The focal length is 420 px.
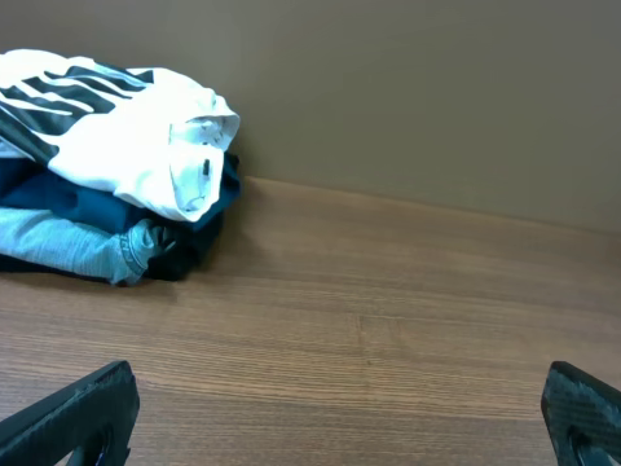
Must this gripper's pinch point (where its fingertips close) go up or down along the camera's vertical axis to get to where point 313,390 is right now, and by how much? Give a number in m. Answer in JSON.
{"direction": "down", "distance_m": 0.081}

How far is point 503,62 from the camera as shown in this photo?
1.727 ft

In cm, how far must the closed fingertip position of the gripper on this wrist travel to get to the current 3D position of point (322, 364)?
24.6

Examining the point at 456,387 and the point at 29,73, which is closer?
the point at 456,387

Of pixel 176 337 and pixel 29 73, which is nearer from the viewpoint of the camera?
pixel 176 337

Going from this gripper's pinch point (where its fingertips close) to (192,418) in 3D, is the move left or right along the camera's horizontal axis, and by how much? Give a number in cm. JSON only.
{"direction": "left", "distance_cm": 8.2}

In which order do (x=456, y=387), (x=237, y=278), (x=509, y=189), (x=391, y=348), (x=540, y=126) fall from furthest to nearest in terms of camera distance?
1. (x=509, y=189)
2. (x=540, y=126)
3. (x=237, y=278)
4. (x=391, y=348)
5. (x=456, y=387)

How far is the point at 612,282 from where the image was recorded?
522mm

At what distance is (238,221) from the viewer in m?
0.503

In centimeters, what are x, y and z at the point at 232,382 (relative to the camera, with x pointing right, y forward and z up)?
(-5.5, 30.4, -10.7)

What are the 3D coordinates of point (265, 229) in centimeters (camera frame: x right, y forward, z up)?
(-5.1, 49.8, 0.4)

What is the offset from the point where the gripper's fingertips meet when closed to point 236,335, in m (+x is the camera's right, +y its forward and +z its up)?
(-0.066, 0.250, -0.049)

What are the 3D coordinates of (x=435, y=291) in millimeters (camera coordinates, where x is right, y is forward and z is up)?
(134, 440, -63)

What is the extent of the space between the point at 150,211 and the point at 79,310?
9.5cm

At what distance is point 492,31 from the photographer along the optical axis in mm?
507

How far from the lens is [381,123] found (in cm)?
57.5

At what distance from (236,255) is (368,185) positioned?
263 millimetres

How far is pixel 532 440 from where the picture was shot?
295 mm

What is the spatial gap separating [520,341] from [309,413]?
228 mm

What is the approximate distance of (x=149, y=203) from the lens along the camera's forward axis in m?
0.353

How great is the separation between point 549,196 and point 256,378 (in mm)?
550

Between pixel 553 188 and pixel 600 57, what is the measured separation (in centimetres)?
19.3

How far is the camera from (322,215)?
55.1cm

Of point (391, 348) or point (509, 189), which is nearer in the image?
point (391, 348)

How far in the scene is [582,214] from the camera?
25.53 inches

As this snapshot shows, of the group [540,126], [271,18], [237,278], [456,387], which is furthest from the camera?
[540,126]

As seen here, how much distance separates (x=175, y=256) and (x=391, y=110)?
0.347 metres
